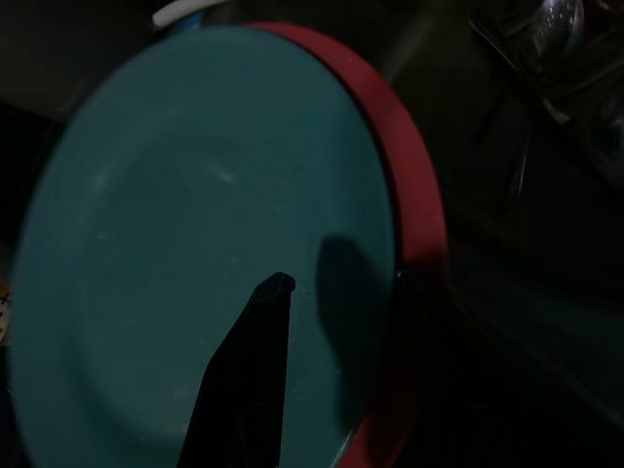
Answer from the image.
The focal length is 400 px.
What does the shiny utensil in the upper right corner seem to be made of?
It seems to be made of metal.
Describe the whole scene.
In a dimly lit view, a teal plate fills much of the frame with a red plate partly hidden behind it. Dark gripper fingers reach in from the bottom, near the plates' edge. Some shiny utensils can be seen in the upper right corner.
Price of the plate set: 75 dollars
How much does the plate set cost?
The plate set costs 75 dollars.
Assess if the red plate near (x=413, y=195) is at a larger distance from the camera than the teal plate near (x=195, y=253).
No
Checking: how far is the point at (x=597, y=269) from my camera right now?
Approx. 276 millimetres
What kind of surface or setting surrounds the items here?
A dark surface in dim light
